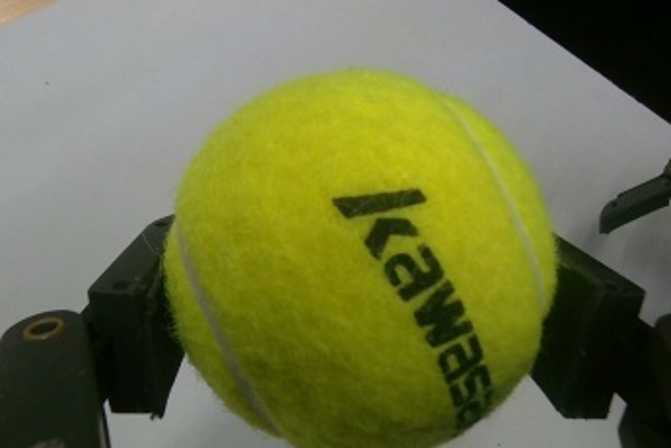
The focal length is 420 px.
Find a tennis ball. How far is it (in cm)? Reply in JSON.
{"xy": [360, 260], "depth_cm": 4.1}
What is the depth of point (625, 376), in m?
0.073
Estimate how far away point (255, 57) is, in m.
0.301
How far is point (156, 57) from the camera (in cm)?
28.0
